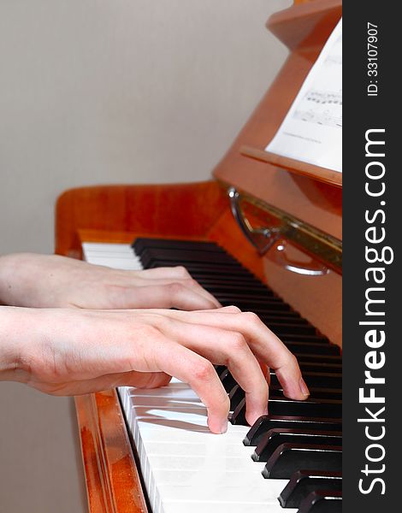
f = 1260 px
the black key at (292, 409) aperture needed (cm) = 1.2
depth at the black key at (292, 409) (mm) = 931
